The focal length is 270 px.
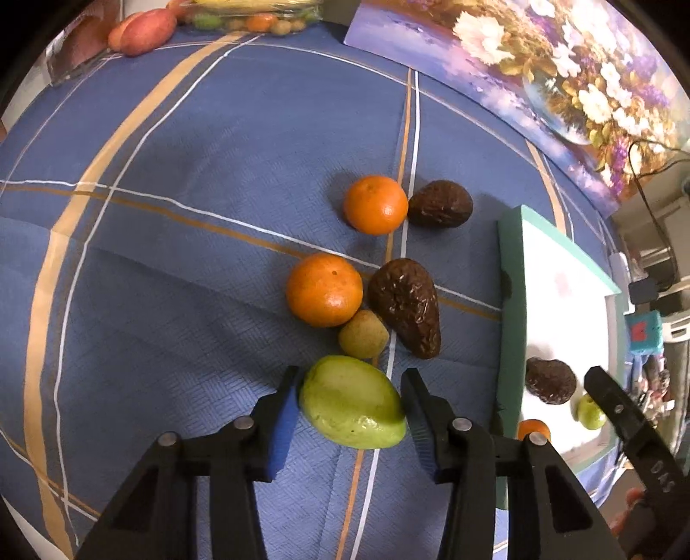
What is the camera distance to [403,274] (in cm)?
12.3

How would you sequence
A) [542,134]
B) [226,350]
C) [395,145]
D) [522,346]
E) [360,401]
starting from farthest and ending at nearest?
[542,134] > [395,145] > [522,346] > [226,350] > [360,401]

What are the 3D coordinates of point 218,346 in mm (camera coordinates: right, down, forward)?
(-63, 21, 116)

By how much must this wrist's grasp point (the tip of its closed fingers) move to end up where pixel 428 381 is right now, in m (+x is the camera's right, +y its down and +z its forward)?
(0.047, 0.011, 0.015)

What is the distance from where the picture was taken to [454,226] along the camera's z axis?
0.514 ft

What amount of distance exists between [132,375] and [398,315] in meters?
0.14

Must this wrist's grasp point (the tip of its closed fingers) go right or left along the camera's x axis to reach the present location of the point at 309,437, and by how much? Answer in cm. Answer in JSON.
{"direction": "left", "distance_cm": 1.9}

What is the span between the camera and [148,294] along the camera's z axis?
109 millimetres

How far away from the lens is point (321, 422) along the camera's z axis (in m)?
0.10

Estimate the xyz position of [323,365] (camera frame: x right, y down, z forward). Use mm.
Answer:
(-10, 25, 104)

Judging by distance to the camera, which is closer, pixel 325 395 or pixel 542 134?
pixel 325 395

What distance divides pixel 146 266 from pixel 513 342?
225 mm

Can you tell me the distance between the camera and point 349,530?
0.366 feet

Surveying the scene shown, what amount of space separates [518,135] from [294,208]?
355 millimetres

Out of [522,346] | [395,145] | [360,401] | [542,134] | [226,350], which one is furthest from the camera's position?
[542,134]

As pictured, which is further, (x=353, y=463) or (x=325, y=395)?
(x=353, y=463)

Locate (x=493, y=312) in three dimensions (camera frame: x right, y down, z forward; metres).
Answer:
(0.105, 0.007, 0.171)

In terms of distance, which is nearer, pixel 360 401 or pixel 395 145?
pixel 360 401

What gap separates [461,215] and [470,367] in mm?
98

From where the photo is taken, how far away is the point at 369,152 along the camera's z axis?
0.545 ft

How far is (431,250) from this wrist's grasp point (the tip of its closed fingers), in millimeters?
94

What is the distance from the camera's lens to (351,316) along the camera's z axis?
120 millimetres

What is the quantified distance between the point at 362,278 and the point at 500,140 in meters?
0.27

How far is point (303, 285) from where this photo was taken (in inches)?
4.36

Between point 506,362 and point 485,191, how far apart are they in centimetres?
14.5

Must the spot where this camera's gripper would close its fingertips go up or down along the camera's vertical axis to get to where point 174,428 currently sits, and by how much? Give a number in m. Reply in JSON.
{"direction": "down", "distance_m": 0.028}

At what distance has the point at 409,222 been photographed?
0.16m
